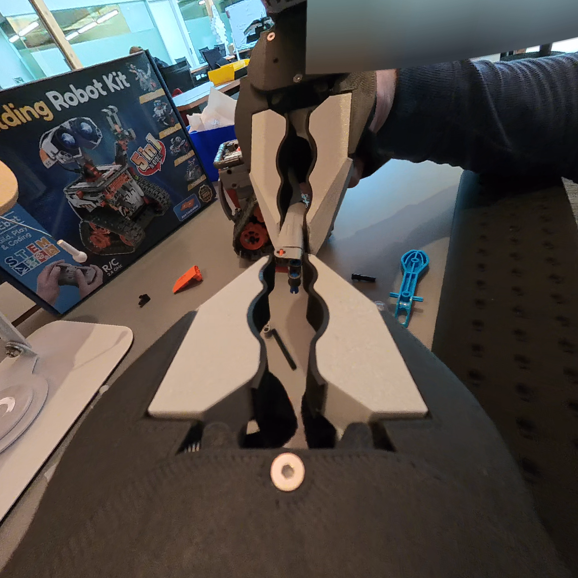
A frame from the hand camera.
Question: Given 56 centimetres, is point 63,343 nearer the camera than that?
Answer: Yes.

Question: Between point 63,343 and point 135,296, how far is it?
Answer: A straight line from point 135,296 to point 63,343 would be 0.092 metres long.

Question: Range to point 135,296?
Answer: Relative to the camera, point 135,296 sits at a depth of 0.358 metres.

